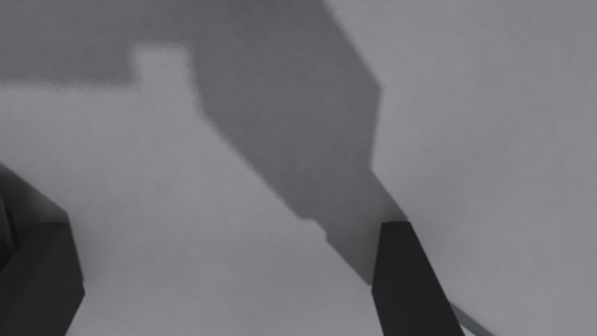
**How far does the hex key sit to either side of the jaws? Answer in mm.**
70 mm to the right

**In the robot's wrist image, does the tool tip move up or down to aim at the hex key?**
down

